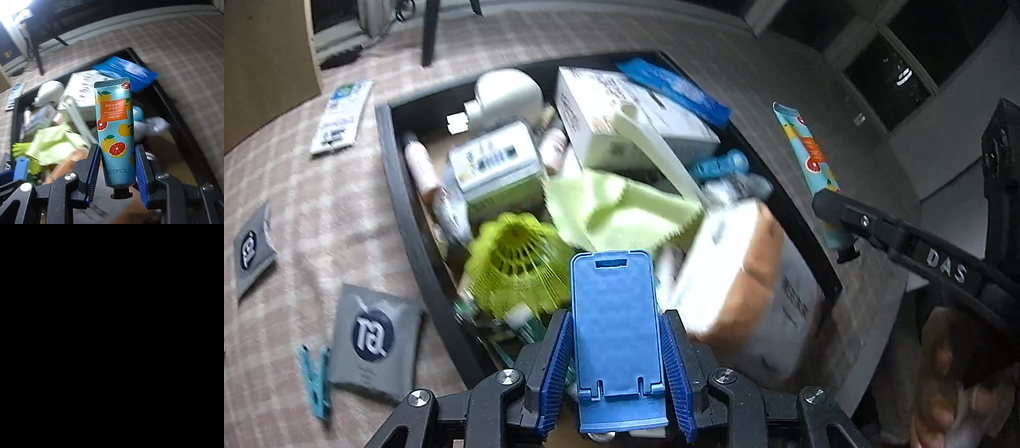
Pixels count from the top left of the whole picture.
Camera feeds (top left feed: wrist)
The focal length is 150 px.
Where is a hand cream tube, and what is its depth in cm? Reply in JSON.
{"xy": [116, 132], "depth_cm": 11.8}
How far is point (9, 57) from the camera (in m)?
0.475
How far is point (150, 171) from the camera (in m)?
0.086
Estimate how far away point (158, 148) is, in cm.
23.0
